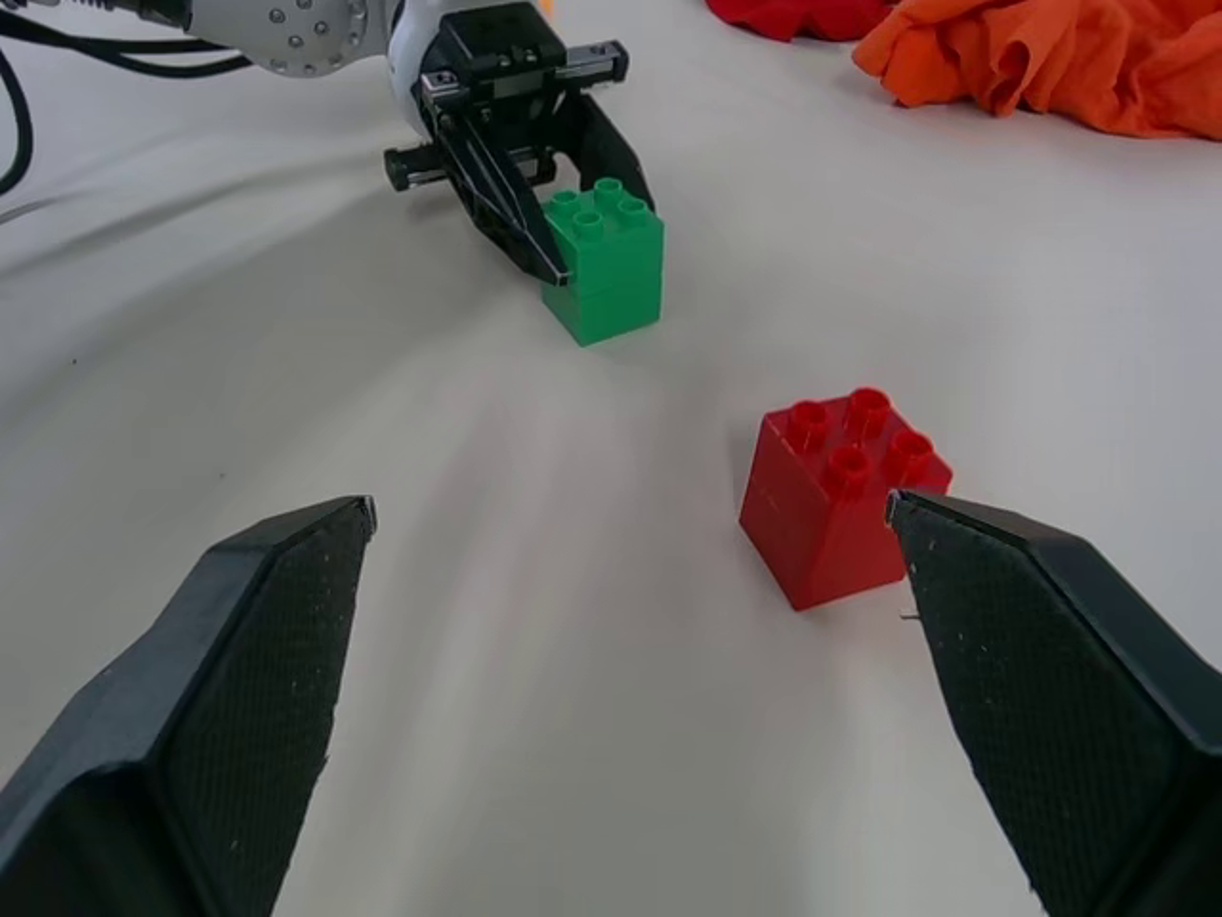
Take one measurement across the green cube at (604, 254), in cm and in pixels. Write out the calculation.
True span ≈ 5.3 cm
Edges: (604, 178), (604, 339)
Span in the image = 339 - 178 = 161 px
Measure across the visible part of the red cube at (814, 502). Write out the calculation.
True span ≈ 5.2 cm
Edges: (742, 525), (942, 462)
Span in the image = √((942 - 742)² + (525 - 462)²) = 210 px
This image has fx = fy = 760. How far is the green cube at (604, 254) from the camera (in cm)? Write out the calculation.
Distance from the camera = focal length × true span / span in the image = 760 × 5.3 / 161 = 25.0 cm
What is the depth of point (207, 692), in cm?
6.0
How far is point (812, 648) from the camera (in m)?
0.17
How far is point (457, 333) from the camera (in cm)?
27.1
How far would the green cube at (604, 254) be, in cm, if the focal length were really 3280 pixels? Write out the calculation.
Distance from the camera = focal length × true span / span in the image = 3280 × 5.3 / 161 = 108.0 cm
